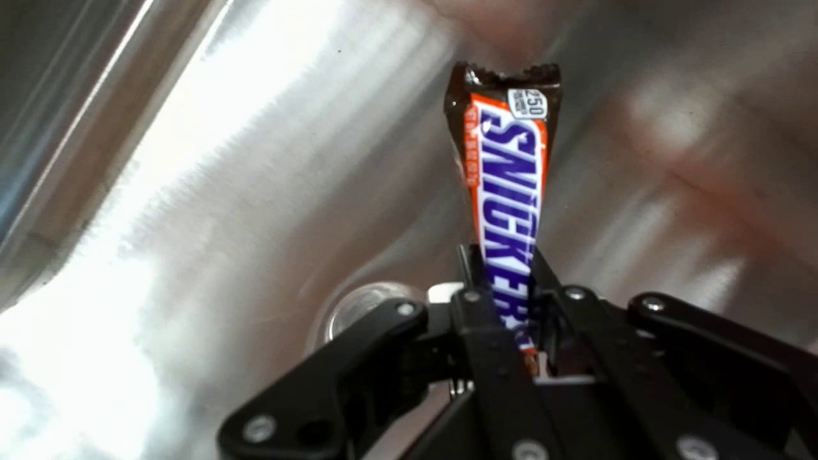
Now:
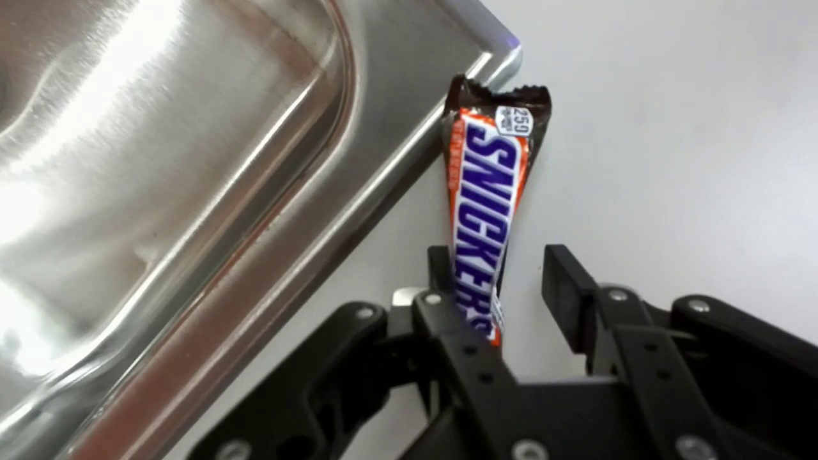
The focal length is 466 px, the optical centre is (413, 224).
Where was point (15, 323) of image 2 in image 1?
out of view
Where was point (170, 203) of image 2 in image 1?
out of view
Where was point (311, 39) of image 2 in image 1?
out of view
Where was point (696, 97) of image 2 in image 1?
out of view
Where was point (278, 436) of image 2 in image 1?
on the gripper
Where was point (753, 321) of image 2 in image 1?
on the gripper
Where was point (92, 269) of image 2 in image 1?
out of view
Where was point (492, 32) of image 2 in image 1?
out of view
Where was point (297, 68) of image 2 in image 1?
out of view
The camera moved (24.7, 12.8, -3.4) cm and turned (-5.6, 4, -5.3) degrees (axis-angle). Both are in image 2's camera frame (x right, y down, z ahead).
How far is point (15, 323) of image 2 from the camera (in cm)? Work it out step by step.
Match in image 1: out of view, so can't triangulate
Estimated depth ~ 30.3 cm
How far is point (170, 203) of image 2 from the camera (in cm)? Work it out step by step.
Match in image 1: out of view, so can't triangulate
Estimated depth ~ 29.0 cm
